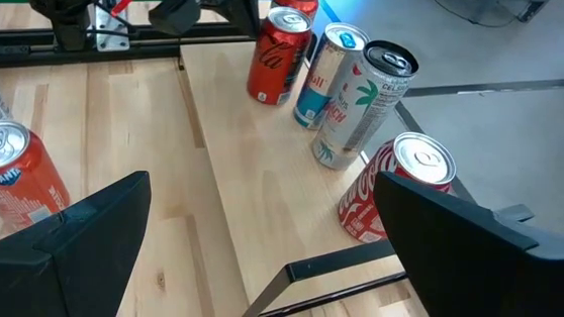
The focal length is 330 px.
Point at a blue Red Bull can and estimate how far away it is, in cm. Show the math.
Position in the image: (329, 74)
Edge pixels: (298, 122), (350, 25)
Apparent size = sqrt((350 - 298)^2 + (122 - 25)^2) = 110 px
Actual size ≈ 13.7 cm
Depth = focal length * actual size / apparent size = 330 * 13.7 / 110 = 41.1 cm
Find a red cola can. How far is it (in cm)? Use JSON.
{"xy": [364, 202], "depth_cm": 31.2}
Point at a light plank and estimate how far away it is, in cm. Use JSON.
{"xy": [252, 186], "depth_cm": 37.8}
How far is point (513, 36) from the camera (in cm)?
255.4
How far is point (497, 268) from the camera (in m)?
0.063
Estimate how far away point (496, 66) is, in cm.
224.3
